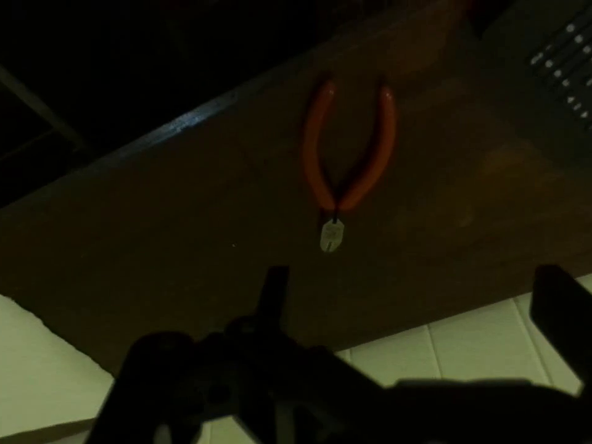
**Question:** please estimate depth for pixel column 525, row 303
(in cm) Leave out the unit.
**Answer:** 37.1

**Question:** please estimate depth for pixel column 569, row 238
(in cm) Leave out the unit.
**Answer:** 32.3

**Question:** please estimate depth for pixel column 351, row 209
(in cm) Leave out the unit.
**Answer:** 28.8

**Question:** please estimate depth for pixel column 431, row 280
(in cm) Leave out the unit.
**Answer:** 35.4

